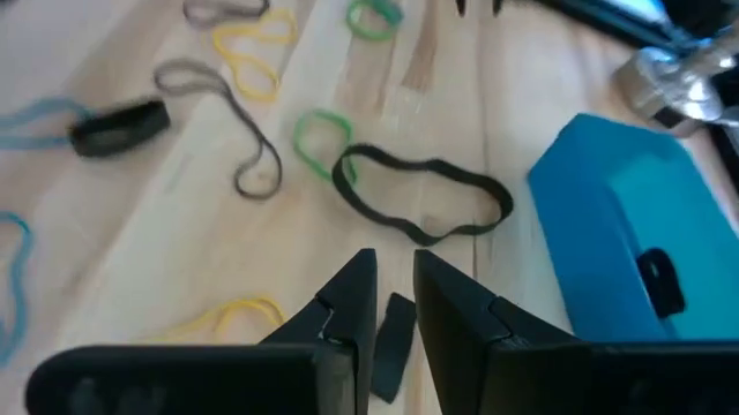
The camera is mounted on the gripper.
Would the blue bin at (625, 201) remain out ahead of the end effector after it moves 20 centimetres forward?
yes

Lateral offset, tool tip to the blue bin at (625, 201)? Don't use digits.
twenty-four centimetres right

